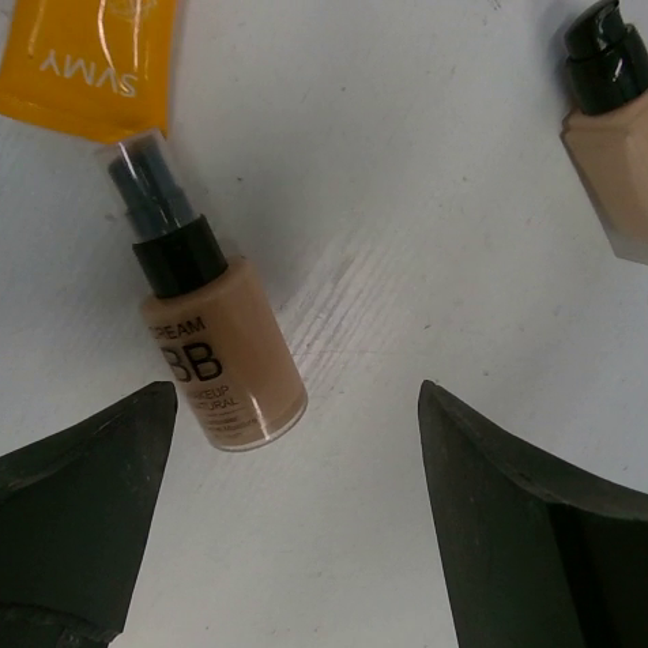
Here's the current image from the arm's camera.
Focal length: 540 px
In standard pixel coordinates, does the orange tube seen at (93, 61) have a larger x-coordinate than the BB cream bottle seen at (215, 342)? Return JSON. -> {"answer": "no"}
If the orange tube seen at (93, 61) must leave the photo by the nearest side, which way does it travel, left or right? Return JSON. -> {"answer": "left"}
